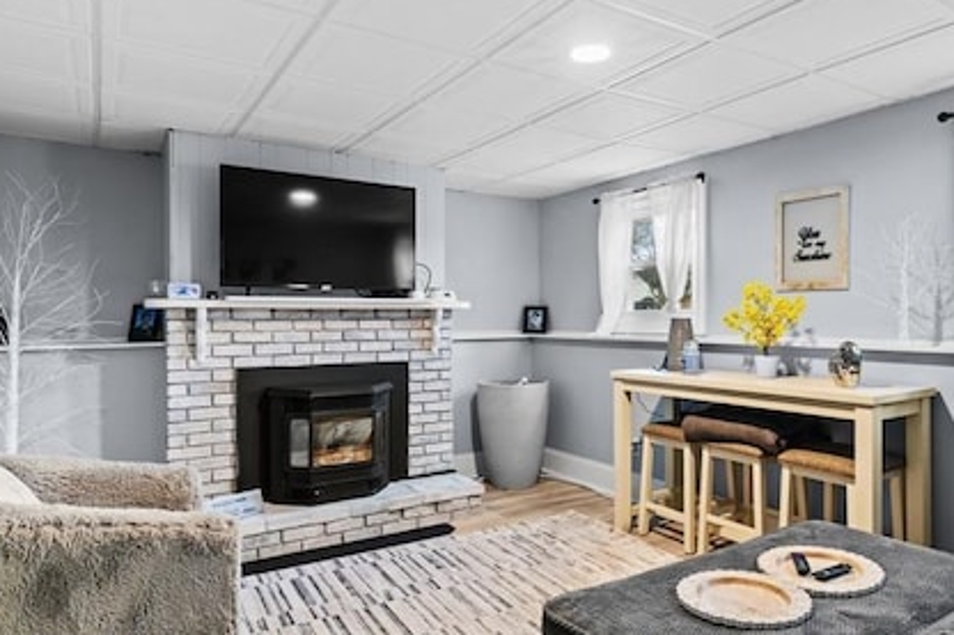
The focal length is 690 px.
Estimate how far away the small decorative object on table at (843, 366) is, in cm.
318.6
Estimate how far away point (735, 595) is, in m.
1.734
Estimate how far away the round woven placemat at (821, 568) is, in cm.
193.7
